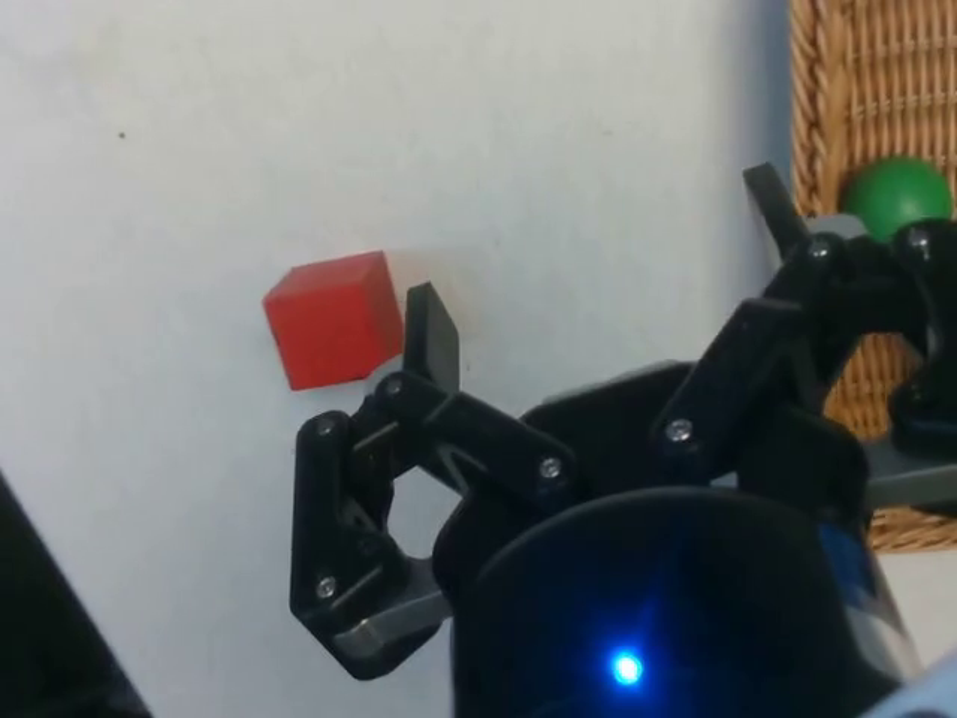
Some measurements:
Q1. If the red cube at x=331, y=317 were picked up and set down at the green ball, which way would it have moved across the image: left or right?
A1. right

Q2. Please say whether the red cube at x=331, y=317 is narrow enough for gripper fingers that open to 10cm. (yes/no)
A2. Yes.

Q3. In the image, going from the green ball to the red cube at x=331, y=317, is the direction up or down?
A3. down

